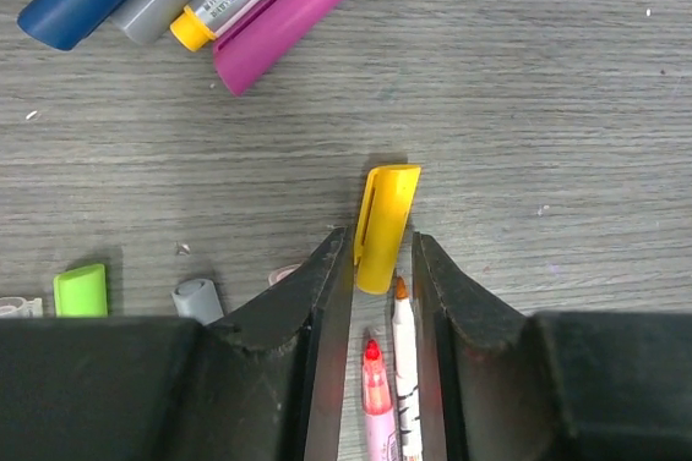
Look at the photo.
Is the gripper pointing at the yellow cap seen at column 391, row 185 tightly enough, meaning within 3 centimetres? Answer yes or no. yes
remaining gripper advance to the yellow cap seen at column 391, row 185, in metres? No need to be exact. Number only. 0.01
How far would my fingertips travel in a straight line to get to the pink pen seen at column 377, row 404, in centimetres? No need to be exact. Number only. 6
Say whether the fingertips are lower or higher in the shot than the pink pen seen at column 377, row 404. higher
